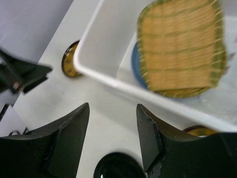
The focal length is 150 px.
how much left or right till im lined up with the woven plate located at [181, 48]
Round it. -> right: 14cm
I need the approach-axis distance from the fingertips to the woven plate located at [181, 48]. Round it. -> 19cm
